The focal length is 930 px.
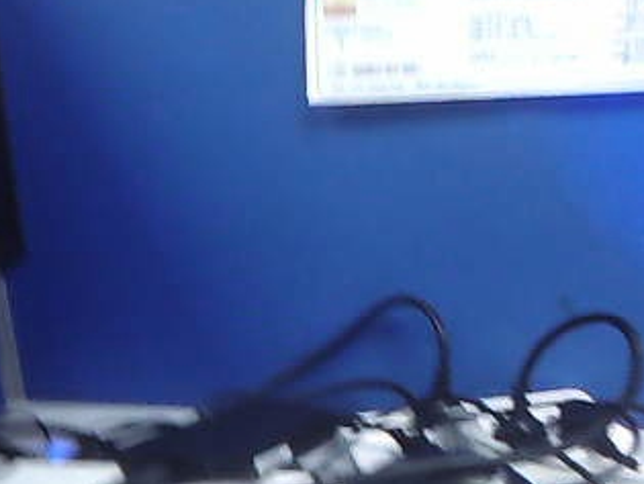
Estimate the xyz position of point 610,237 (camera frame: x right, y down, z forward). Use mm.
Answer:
(194, -2, 639)

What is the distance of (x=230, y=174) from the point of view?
0.666m

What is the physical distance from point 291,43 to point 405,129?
96mm

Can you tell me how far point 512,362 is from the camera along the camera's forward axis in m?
0.676

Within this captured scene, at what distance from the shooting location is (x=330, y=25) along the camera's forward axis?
623mm

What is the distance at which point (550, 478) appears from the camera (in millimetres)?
530

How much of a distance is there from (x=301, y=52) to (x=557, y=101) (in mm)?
170

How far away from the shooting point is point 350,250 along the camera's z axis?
66.9 centimetres

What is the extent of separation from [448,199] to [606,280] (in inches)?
4.79

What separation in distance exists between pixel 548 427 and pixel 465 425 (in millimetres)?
59

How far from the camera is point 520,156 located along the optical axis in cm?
63.1

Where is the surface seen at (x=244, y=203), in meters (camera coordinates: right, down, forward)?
(-0.056, -0.028, 0.671)

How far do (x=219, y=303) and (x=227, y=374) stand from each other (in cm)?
6.1

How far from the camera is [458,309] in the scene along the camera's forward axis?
671 mm

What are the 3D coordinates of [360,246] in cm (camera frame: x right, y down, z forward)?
(2.8, 0.3, 66.8)

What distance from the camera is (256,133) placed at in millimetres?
653

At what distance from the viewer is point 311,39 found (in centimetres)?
62.8

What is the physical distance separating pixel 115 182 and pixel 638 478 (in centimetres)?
41.0
